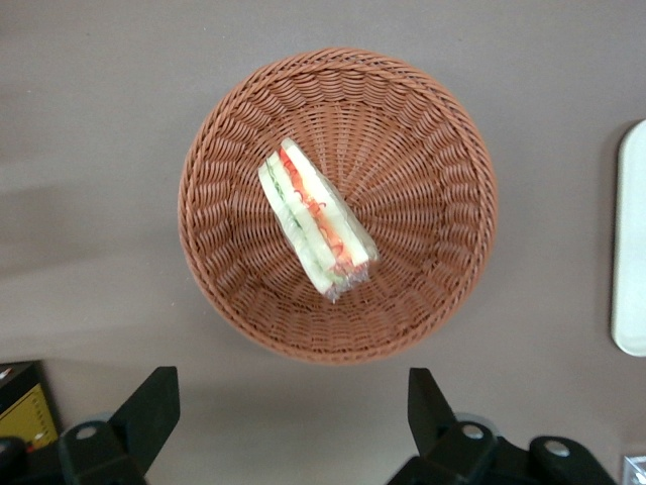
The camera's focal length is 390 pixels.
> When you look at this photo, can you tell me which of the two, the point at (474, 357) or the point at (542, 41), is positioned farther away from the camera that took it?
the point at (474, 357)
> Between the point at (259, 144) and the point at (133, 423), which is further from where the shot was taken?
the point at (259, 144)
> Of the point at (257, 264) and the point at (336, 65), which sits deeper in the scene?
the point at (257, 264)
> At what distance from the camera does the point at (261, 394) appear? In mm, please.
about 470 mm
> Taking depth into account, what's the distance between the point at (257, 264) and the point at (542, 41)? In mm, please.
about 354 mm
